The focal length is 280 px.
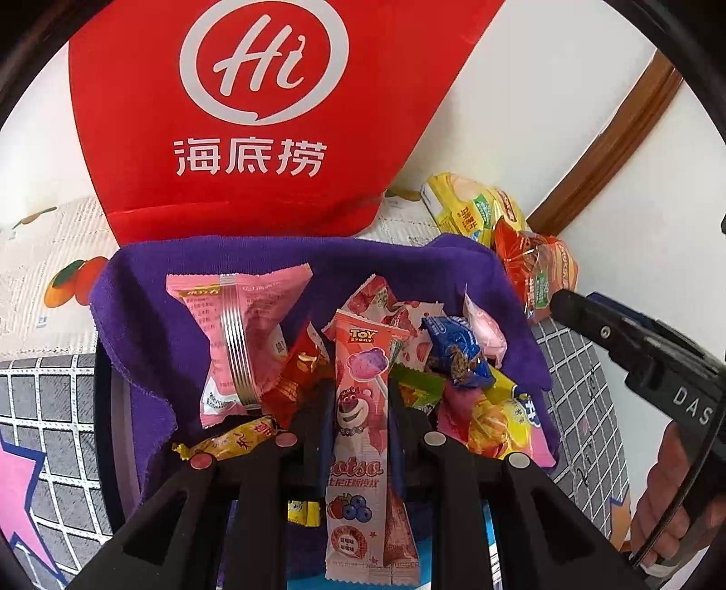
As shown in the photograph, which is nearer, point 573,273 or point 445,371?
point 445,371

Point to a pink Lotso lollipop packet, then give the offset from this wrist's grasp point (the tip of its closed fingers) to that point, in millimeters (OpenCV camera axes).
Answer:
[359, 409], offset (1, 1, -27)

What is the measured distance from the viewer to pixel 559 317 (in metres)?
0.12

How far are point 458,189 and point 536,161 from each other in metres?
0.24

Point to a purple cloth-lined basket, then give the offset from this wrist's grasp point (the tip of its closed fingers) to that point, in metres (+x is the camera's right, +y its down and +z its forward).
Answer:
(150, 327), offset (-0.136, -0.027, 0.016)

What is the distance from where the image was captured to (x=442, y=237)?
0.893ft

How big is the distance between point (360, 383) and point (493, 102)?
36.6 cm

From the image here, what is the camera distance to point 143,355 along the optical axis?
129 mm

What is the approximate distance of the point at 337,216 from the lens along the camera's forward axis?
0.21 m

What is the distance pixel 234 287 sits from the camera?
0.430 ft

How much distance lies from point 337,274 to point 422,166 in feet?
0.75

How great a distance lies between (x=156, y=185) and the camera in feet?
0.43

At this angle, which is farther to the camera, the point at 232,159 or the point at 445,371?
the point at 445,371

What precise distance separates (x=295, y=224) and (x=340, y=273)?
5.3cm

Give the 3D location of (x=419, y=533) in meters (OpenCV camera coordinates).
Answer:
(0.036, 0.128, 0.125)

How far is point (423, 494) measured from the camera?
6.3cm

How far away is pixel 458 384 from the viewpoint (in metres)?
0.17

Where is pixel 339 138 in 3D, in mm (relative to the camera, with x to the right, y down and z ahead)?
(-12, -108, 145)

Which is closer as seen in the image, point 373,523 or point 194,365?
point 373,523
